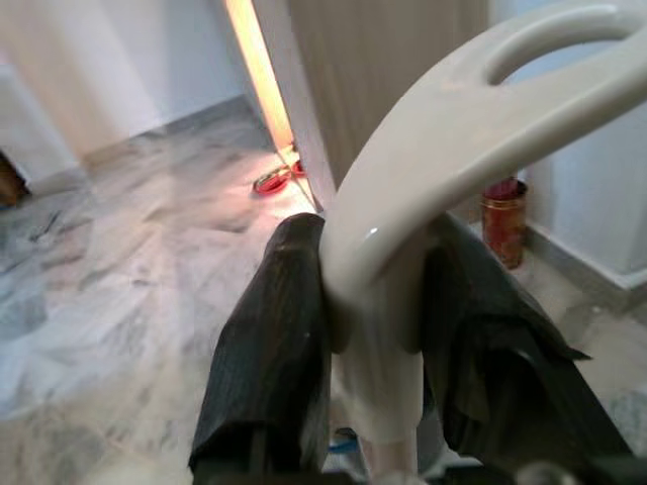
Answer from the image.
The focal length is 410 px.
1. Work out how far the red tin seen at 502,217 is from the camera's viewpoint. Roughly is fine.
99cm.
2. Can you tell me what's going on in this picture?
Two black gripper fingers are holding a cream-coloured handle with a loop above a marbled floor, with a door, light-coloured walls and a few reddish items in the background.
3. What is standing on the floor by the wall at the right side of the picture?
It's a reddish, cylindrical container that looks like a tin, with something pinkish-red at its top.
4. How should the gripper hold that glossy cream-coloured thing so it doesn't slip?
Keep a firm, even squeeze on both sides of its narrow neck and move slowly, since its smooth surface could slide or twist.
